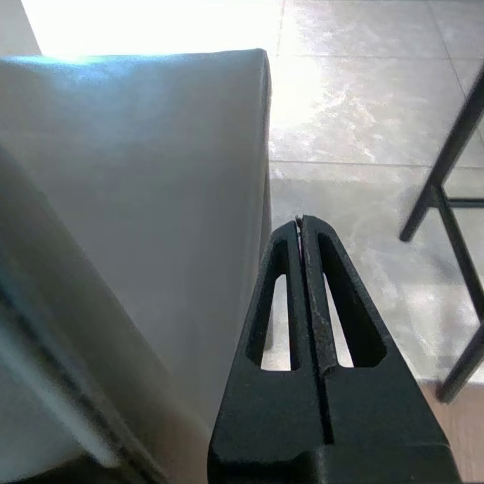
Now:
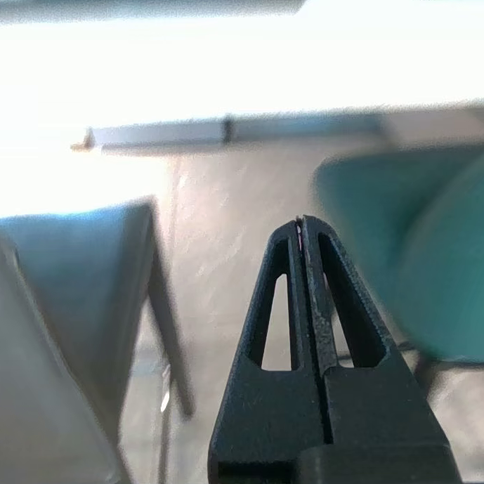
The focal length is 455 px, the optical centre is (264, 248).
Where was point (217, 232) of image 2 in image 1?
[322, 79]
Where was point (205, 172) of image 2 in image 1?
[312, 20]
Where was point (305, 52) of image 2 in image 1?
out of view
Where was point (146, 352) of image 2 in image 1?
hidden
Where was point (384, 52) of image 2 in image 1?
out of view
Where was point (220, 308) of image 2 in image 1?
[321, 151]
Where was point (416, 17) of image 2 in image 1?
out of view
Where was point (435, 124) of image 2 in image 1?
out of view
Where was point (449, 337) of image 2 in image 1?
out of view
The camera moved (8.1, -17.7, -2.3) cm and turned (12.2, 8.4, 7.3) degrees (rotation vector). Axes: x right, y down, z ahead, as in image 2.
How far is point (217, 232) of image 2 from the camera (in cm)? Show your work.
In image 1: (322, 79)
Lens distortion: small
With the camera's turn undone = (322, 79) rotated by (-12.2, -8.4, -7.3) degrees = (239, 182)
Shift in y = 182 - 232 = -50 px
Pixels from centre = 182 - 248 = -66 px
Depth = (focal length × move down - pixels from centre × move ahead) / shift = (455 × (-17.7) - (-66) × (-2.3)) / (-50) = (-8053.5 - 151.8) / (-50) = -8205.3 / (-50) = 164.1 cm
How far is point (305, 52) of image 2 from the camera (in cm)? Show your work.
In image 1: out of view, so can't triangulate
Depth by eye ≈ 30.7 cm
